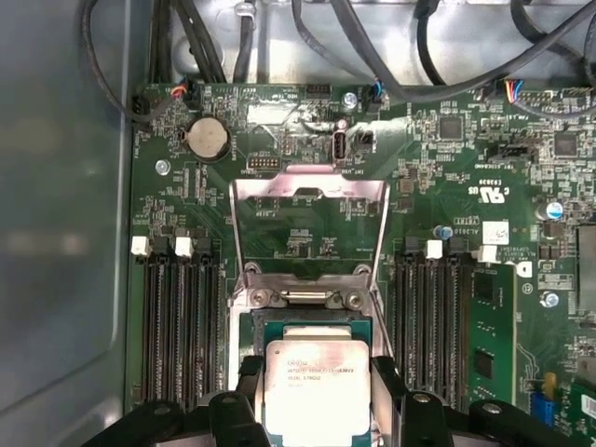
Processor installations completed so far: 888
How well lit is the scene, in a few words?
Well lit, with some glare on metal.
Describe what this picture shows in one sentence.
A black gripper holds a processor over the open socket of a green computer motherboard, with memory slots on both sides and cables along the top.
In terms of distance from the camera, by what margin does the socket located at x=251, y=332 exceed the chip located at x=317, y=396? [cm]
Close to 2.9 centimeters.
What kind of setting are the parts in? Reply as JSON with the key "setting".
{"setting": "inside an open metal computer case"}
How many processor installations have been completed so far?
So far, 888 processor installations have been completed.
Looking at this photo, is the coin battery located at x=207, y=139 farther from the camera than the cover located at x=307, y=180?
yes
